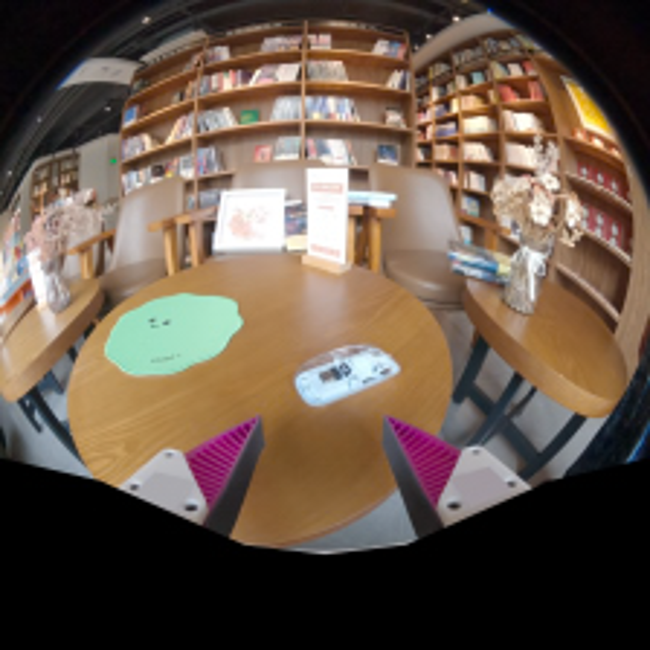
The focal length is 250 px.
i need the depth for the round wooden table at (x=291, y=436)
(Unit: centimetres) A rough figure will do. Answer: 21
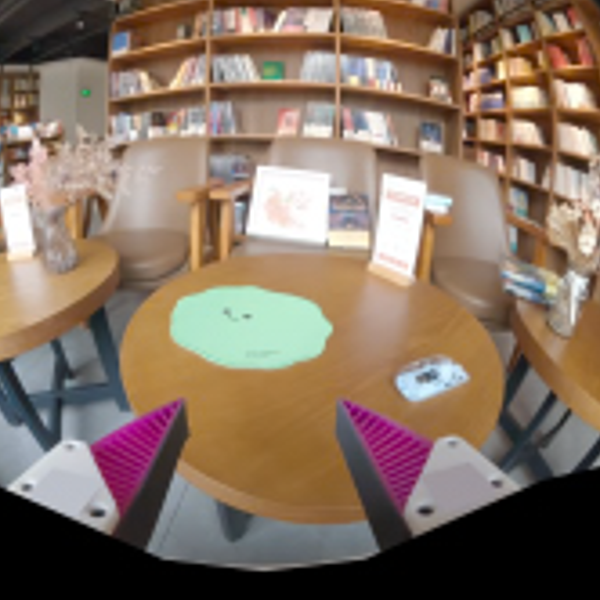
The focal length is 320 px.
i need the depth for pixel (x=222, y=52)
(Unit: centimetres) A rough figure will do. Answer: 174
